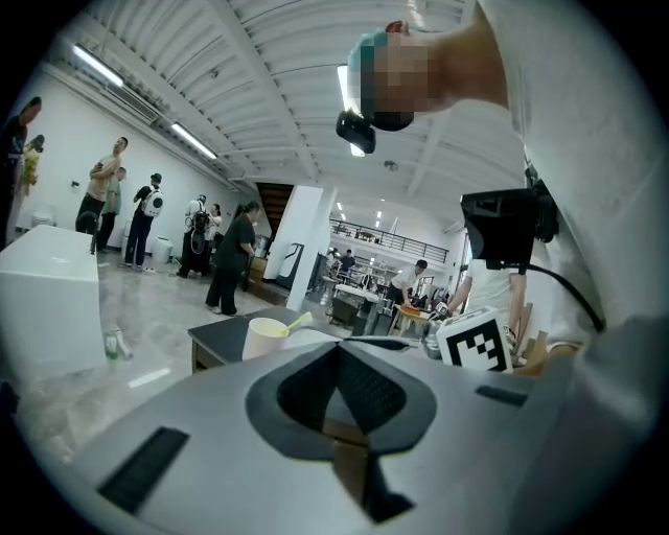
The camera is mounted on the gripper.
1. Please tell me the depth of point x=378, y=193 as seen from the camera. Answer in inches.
The depth is 104.1 inches.
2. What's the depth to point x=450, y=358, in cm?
Roughly 14.1 centimeters.
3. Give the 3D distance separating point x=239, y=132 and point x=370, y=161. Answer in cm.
Roughly 240.8 centimeters.
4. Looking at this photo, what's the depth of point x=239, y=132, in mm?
Approximately 2059 millimeters.
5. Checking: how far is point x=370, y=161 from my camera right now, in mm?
Roughly 2231 millimeters.
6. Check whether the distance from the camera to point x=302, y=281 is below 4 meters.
Yes
